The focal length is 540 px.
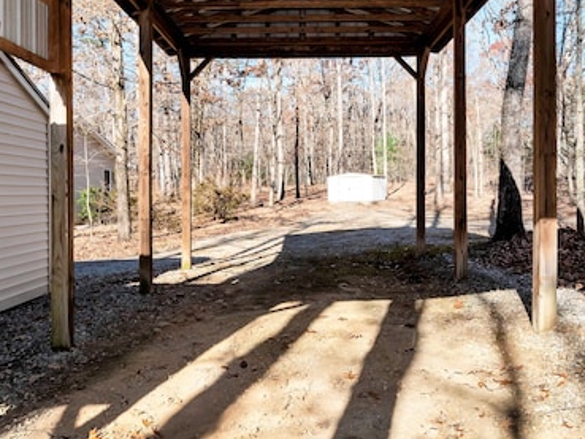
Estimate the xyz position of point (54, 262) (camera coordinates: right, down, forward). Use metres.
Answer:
(-2.13, 0.38, 4.86)

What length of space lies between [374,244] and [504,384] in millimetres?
7603

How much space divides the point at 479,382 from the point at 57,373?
3265 mm

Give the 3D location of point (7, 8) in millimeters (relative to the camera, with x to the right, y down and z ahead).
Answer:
(-2200, -1630, 4096)

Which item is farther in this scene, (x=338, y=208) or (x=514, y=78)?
(x=338, y=208)

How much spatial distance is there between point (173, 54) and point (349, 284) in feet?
18.6

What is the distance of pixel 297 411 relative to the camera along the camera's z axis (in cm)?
350

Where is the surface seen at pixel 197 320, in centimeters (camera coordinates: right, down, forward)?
(-103, 109, 588)

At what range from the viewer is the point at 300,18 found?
8.68m

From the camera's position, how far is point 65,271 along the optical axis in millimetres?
4878

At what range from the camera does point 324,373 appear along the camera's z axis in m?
4.11

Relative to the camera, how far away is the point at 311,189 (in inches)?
1257

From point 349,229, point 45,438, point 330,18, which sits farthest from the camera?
point 349,229

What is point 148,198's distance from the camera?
295 inches

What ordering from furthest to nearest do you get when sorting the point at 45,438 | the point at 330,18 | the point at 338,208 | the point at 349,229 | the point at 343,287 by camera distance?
the point at 338,208 > the point at 349,229 > the point at 330,18 > the point at 343,287 > the point at 45,438

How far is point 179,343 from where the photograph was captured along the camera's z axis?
16.6ft

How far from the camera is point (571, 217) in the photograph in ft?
41.4

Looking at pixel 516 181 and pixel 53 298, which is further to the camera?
pixel 516 181

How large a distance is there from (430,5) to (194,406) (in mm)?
6590

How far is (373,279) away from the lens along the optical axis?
7.66 meters

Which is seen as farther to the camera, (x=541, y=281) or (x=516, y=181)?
(x=516, y=181)

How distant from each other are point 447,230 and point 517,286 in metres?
8.11

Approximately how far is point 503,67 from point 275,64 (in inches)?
449
